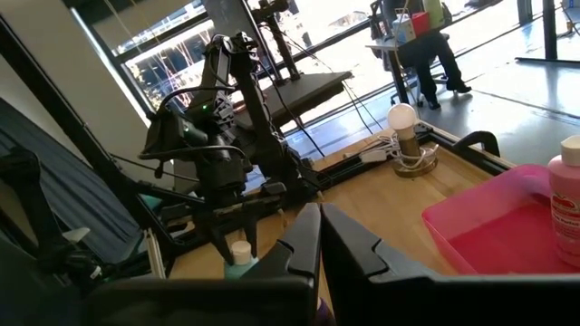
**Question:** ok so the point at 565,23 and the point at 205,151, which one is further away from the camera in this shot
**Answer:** the point at 565,23

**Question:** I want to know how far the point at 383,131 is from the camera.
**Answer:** 2.8 ft

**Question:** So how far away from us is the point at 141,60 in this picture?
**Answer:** 11.2 ft

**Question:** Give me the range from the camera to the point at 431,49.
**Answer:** 9.0 ft

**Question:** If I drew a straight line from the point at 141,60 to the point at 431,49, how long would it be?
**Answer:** 10.4 ft

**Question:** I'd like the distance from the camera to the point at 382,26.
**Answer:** 9.5 ft

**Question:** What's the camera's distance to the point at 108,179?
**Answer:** 2.2 ft

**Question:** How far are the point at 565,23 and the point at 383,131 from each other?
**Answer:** 11.6 ft

